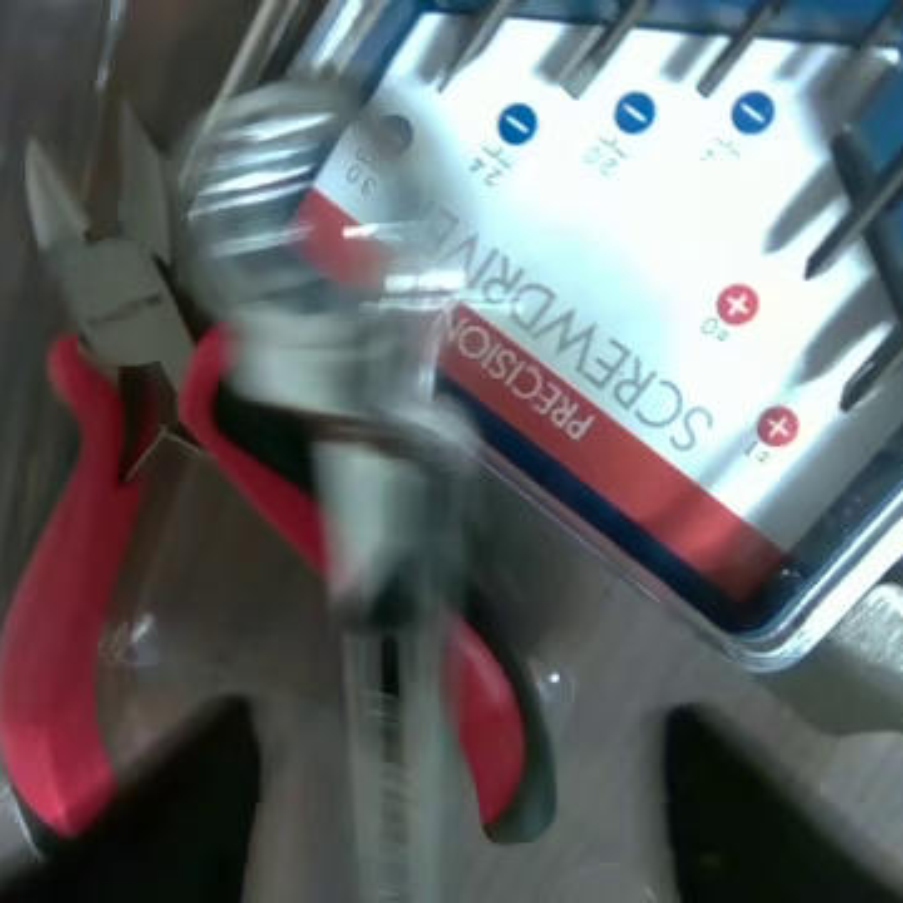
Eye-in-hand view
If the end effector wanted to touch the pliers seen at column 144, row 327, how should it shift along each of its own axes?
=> 3.7 cm left, 4.3 cm up, 2.2 cm forward
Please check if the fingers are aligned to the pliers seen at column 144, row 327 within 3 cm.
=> No
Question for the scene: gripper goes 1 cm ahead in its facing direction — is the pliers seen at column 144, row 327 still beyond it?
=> Yes
